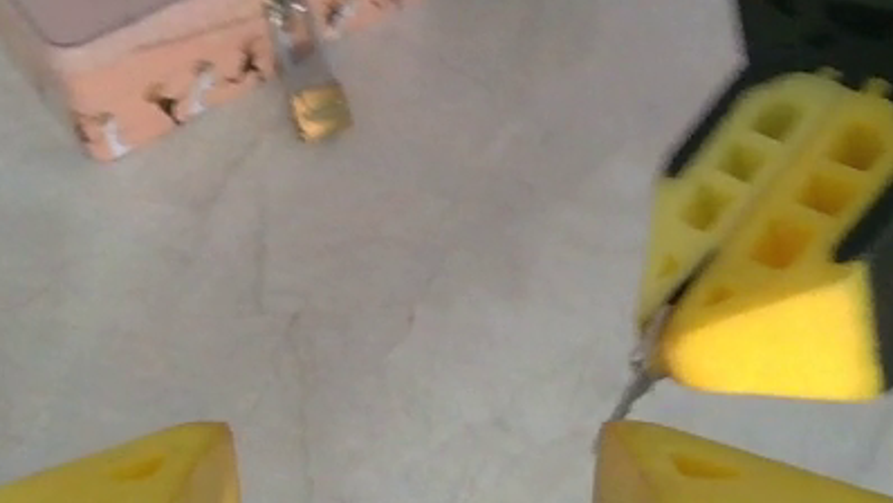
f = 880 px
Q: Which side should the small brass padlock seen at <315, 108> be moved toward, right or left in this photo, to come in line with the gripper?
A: right
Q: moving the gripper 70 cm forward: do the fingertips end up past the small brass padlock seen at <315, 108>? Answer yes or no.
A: Yes
